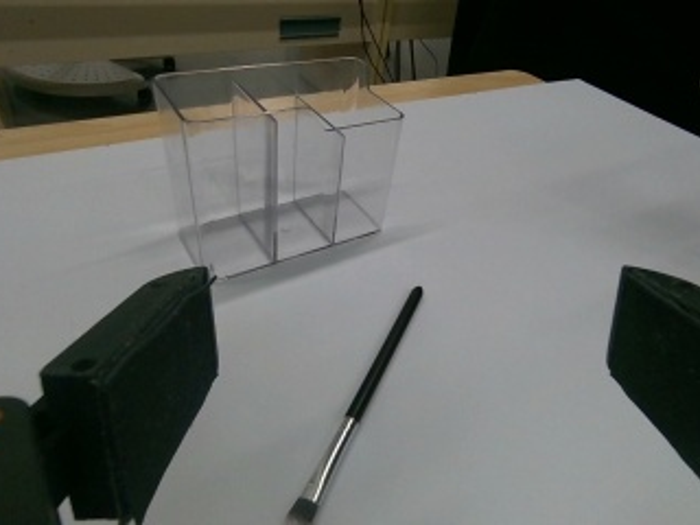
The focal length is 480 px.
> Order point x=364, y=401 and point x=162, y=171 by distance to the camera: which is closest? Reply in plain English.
That's point x=364, y=401.
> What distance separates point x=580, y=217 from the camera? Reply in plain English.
Roughly 38 cm from the viewpoint.
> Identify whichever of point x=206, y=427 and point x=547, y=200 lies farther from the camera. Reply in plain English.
Point x=547, y=200 is more distant.
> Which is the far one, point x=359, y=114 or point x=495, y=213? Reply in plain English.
Point x=495, y=213.
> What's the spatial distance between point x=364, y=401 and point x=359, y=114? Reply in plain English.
The distance is about 18 cm.
